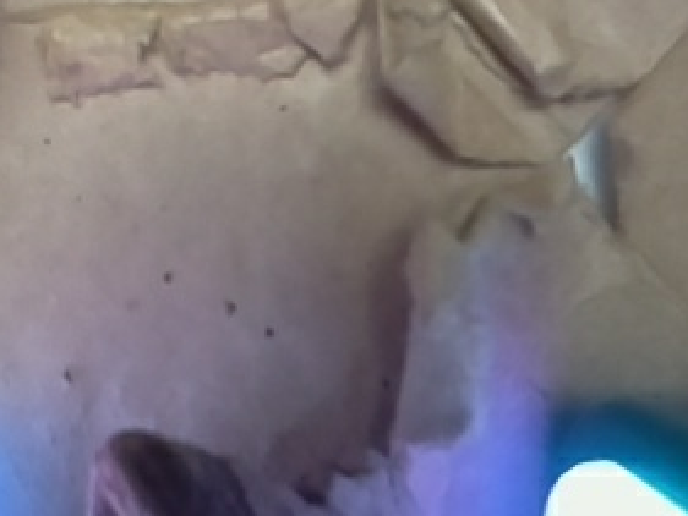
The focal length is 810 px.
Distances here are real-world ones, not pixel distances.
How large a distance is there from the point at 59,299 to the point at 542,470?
42 mm

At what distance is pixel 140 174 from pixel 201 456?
2.3cm

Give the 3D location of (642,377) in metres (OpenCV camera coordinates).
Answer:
(0.025, 0.010, 0.071)

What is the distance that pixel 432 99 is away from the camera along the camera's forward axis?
0.065m

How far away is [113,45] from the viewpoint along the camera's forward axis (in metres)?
0.060

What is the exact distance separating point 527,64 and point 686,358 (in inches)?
1.10

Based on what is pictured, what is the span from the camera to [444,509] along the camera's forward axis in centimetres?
6.9

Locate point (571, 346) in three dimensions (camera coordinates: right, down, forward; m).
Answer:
(0.019, 0.007, 0.070)

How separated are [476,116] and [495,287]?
0.014 metres

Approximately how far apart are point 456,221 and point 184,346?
0.024 m

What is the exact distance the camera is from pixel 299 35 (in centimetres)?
6.2

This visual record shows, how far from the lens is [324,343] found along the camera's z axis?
0.218 ft

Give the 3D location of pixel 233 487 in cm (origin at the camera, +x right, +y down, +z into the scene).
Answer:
(-0.9, 1.9, 6.6)

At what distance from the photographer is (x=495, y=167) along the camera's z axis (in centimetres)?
6.7

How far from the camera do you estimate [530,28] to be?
0.064 meters

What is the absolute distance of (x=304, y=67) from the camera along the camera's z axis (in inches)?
2.51

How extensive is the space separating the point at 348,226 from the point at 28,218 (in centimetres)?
2.6

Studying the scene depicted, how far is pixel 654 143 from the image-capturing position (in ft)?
0.226
